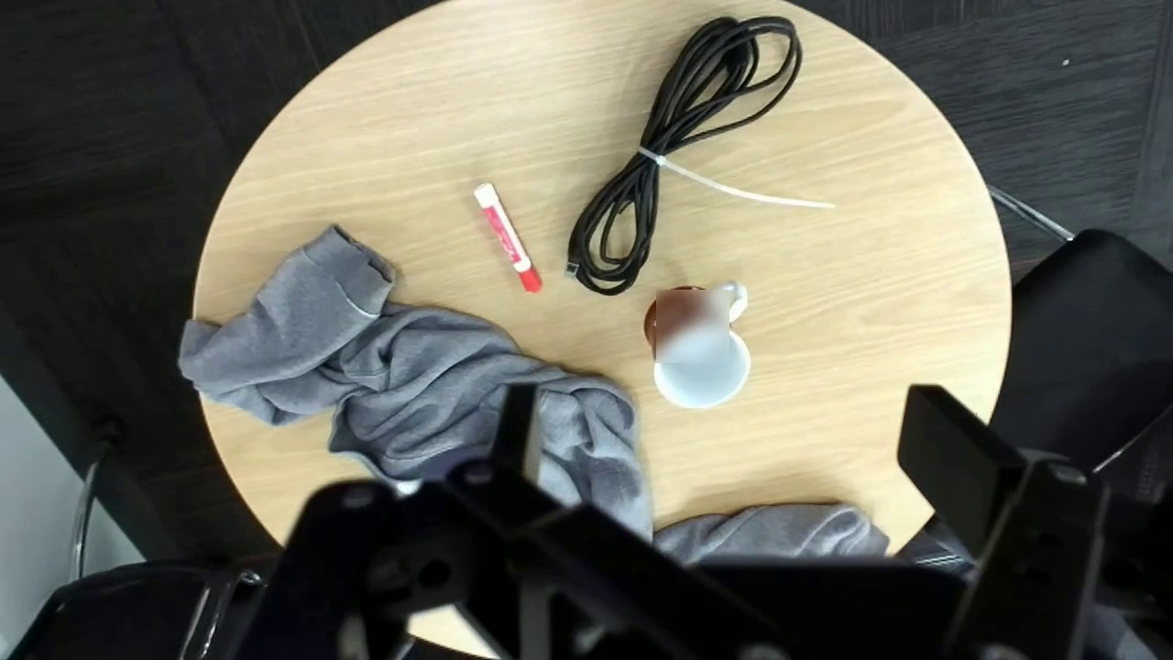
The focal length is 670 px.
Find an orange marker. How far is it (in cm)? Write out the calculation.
Location: (506, 235)
Endpoints: (480, 184), (536, 293)
Size in the image = sqrt((536 - 480)^2 + (293 - 184)^2) = 123 px
Physical size: about 12.5 cm
Distance from the camera = focal length * physical size / size in the image = 670 * 12.5 / 123 = 68.1 cm
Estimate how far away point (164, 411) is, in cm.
157.2
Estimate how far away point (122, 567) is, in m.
1.24
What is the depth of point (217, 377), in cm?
65.9
